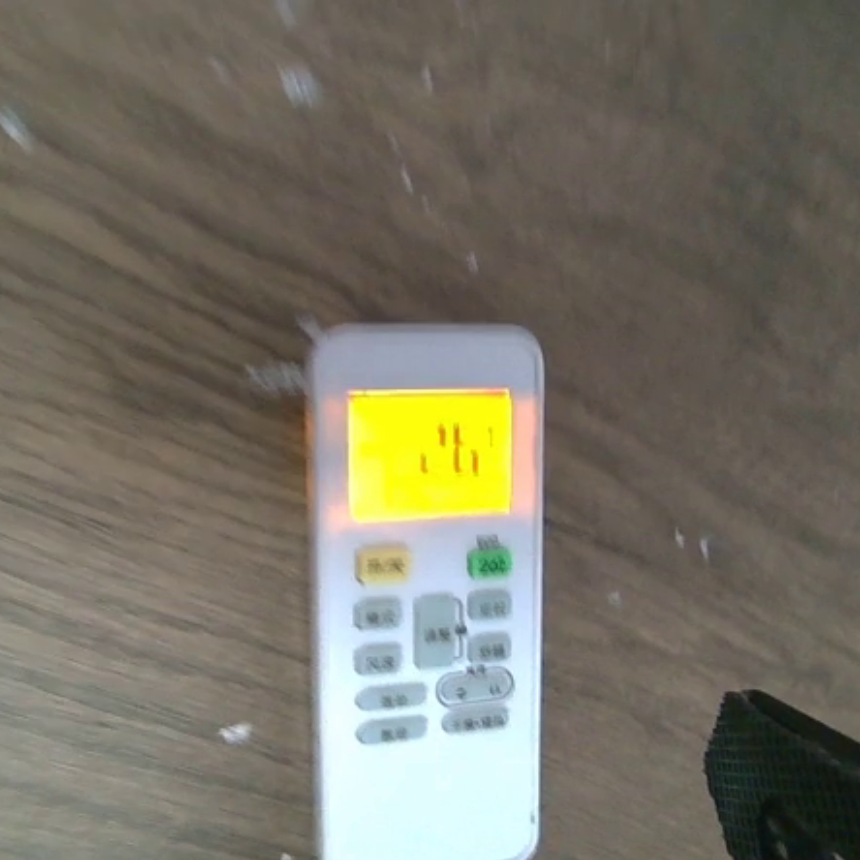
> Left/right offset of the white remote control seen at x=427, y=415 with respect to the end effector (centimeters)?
1.7 right
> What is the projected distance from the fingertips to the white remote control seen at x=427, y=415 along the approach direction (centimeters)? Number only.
8.6
